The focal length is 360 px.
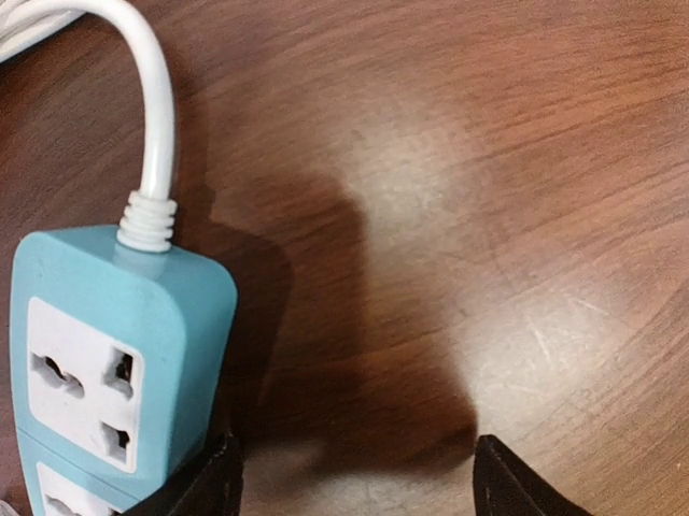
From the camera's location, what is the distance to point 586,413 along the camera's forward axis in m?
0.097

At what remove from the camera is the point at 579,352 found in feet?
0.310

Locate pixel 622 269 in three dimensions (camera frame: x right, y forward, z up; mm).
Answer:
(83, 91, 0)

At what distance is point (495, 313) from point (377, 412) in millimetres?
42

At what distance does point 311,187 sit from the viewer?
0.087 m

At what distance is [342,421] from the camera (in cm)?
9.5

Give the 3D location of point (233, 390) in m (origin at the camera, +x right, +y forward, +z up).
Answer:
(-0.034, 0.094, -0.034)

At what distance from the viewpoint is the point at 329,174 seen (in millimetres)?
87

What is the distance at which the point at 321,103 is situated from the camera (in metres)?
0.084

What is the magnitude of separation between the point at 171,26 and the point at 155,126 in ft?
0.134

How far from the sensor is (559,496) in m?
0.057

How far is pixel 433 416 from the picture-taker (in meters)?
0.096

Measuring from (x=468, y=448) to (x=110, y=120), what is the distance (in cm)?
14.5

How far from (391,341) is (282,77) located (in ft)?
0.243
